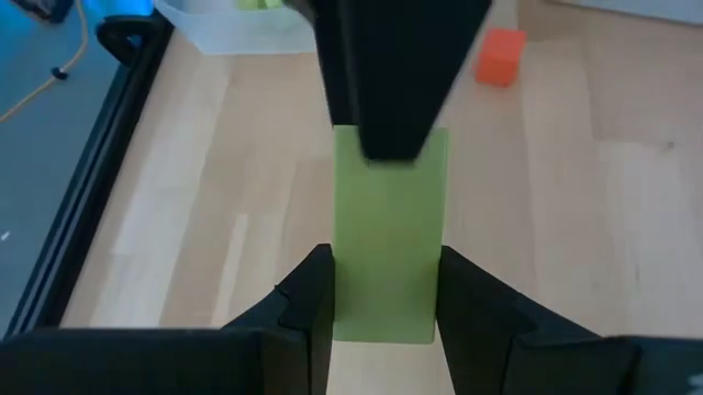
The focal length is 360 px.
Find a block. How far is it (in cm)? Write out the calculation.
Position in the image: (503, 43)
Edges: (480, 52), (518, 61)
Apparent size = √((518 - 480)² + (61 - 52)²) = 39 px
True size ≈ 3.0 cm
Depth = focal length × true size / apparent size = 360 × 3.0 / 39 = 27.7 cm
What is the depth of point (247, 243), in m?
0.29
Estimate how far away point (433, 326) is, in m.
0.10
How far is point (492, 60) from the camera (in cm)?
27.7
